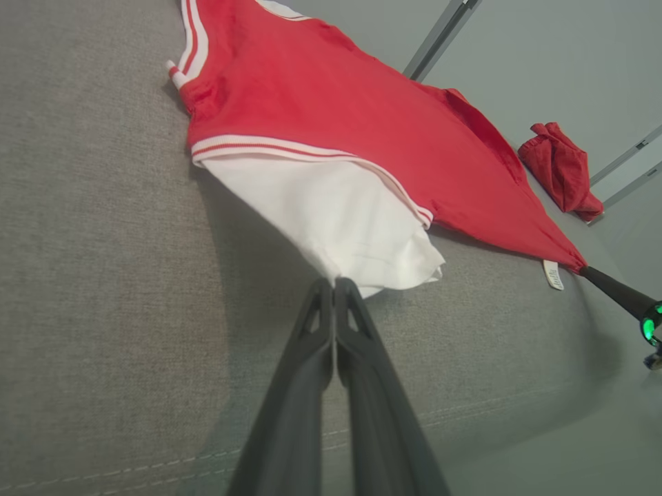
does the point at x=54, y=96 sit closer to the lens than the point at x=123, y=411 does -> Nope.
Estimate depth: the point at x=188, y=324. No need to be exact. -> Approximately 15 centimetres.
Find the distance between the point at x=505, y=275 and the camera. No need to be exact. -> Approximately 29 centimetres.
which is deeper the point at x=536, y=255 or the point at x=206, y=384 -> The point at x=536, y=255.
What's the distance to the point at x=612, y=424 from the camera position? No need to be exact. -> Approximately 29 centimetres.
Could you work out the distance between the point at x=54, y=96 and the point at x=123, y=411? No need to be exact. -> Approximately 15 centimetres.
